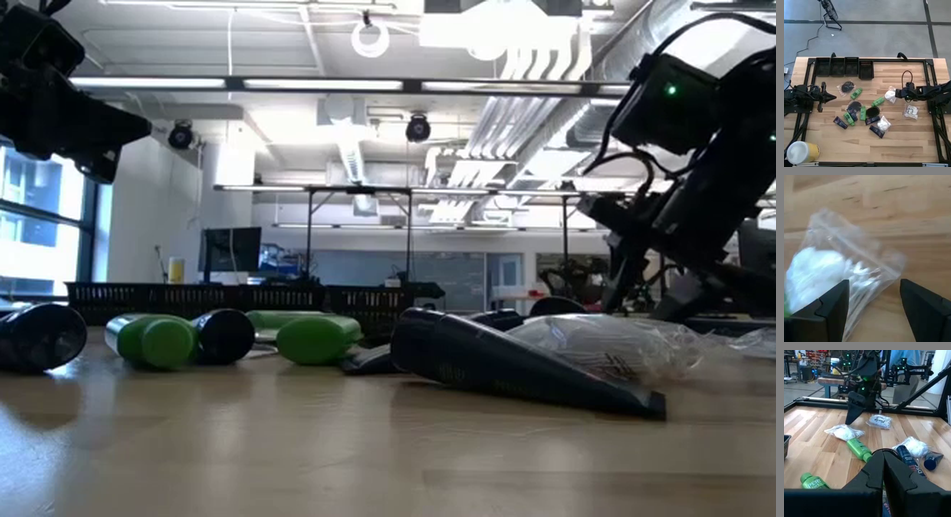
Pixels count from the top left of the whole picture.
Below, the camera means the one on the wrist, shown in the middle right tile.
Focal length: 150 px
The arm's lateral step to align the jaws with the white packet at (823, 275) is 5 cm to the left.
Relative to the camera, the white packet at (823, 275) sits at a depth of 14 cm.
